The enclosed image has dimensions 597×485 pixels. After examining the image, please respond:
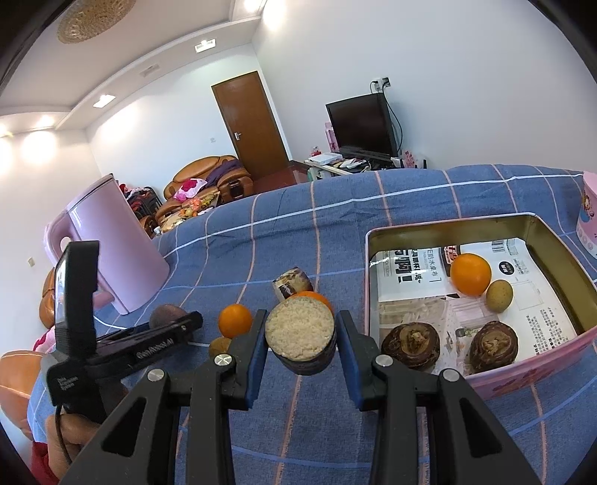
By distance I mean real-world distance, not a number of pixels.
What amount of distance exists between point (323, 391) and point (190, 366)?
135mm

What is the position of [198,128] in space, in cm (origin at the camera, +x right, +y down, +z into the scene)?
(-181.6, -229.1, 332.3)

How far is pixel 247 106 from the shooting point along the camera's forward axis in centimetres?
342.2

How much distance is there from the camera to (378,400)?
0.206 ft

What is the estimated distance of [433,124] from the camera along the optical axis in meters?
0.996

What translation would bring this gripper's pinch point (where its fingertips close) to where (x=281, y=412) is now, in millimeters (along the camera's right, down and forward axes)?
(-15, 75, 8)

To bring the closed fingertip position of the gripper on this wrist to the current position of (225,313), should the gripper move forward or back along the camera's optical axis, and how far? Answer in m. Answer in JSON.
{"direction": "forward", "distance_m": 0.071}

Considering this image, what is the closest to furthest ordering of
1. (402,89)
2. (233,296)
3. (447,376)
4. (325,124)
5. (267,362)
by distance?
(447,376), (267,362), (233,296), (402,89), (325,124)

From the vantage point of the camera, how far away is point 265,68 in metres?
2.954

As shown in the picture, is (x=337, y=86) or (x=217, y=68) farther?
(x=217, y=68)

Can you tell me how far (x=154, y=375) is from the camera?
61mm

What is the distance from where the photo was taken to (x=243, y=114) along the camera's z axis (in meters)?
3.467

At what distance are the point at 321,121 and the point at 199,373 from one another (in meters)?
2.742

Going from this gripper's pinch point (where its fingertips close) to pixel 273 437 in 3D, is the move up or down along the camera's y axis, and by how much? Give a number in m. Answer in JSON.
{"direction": "down", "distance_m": 0.087}

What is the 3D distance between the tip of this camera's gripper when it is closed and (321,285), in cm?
11.0

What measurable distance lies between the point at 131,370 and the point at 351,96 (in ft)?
6.933

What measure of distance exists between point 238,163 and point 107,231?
3421mm

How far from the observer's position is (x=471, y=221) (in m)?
0.176

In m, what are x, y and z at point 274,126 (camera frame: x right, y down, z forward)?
(-0.487, -2.417, 3.739)

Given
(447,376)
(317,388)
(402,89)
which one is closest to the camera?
(447,376)

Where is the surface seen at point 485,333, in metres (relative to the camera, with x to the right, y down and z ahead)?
(0.126, 0.052, 0.111)

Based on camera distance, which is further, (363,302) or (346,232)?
(346,232)

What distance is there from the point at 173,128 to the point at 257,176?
190.5cm

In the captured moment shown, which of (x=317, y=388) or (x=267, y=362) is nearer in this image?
(x=317, y=388)

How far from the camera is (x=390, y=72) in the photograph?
3.381 feet

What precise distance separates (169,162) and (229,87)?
1.747m

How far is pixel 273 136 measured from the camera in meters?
3.823
